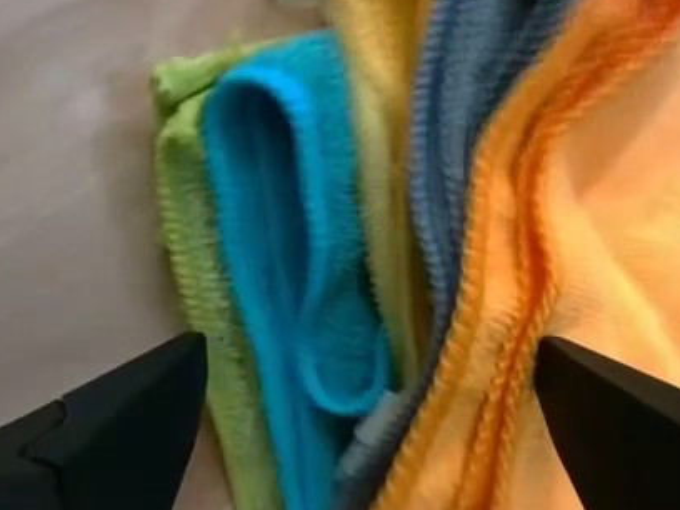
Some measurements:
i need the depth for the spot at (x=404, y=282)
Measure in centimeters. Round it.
Close to 11 centimeters.
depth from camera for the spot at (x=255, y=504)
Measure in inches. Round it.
Roughly 5 inches from the viewpoint.
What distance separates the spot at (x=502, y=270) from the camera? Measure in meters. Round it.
Roughly 0.10 meters from the viewpoint.
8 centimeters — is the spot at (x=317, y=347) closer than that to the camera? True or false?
False
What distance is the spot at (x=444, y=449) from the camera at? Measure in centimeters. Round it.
About 10 centimeters from the camera.
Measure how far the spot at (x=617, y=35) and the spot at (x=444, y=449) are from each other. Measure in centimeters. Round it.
About 9 centimeters apart.
